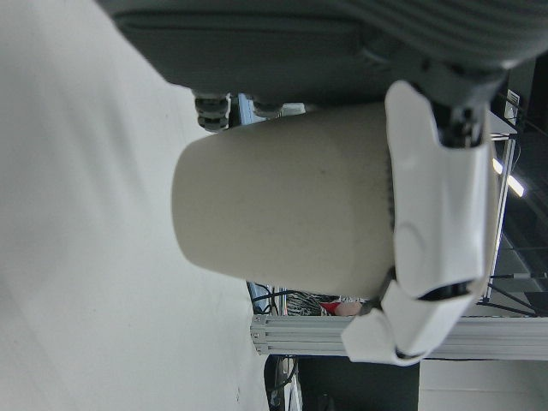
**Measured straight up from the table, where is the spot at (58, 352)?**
0 mm

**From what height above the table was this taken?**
172 mm

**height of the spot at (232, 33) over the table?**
151 mm

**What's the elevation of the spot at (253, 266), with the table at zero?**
141 mm

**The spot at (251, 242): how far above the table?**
142 mm

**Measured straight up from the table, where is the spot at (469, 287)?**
196 mm

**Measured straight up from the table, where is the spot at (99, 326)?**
0 mm

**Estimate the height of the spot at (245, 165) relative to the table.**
141 mm

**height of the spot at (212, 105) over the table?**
121 mm

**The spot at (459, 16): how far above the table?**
189 mm

